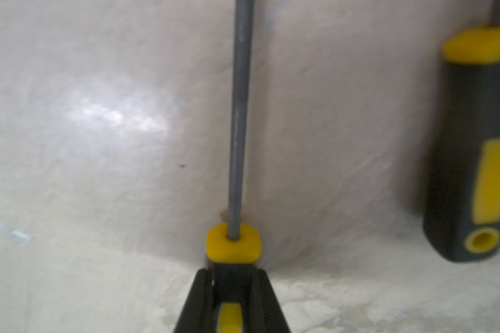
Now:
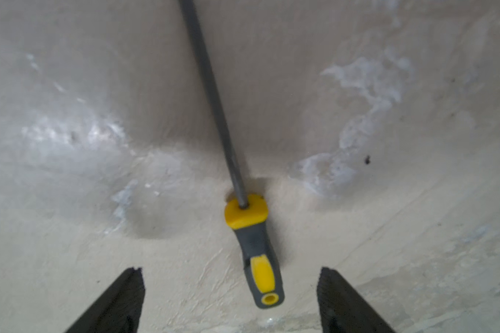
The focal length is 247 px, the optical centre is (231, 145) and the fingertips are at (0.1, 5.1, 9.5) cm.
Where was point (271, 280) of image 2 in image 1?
out of view
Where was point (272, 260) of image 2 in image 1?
out of view
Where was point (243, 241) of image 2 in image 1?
[485, 96]
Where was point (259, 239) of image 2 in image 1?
out of view
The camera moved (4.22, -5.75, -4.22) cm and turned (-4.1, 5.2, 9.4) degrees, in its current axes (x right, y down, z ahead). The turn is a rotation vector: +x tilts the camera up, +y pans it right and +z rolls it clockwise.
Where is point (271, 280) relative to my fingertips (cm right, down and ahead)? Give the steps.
Match in image 1: out of view, so can't triangulate
Depth: about 11.0 cm
Right of the camera: about 1.8 cm
Down from the camera: about 5.6 cm
From the fingertips = (right, down, depth) - fingertips = (1.8, 5.6, 11.0) - (0.1, 5.1, 9.5) = (1.7, 0.5, 1.5) cm
Would closing now pinch that exact spot? maybe
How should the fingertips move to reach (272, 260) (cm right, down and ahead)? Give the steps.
Match in image 1: out of view, so can't triangulate
Depth: about 10.7 cm
Right of the camera: about 1.8 cm
Down from the camera: about 4.6 cm
From the fingertips = (right, down, depth) - fingertips = (1.8, 4.6, 10.7) - (0.1, 5.1, 9.5) = (1.7, -0.5, 1.2) cm
Would closing now pinch that exact spot? maybe
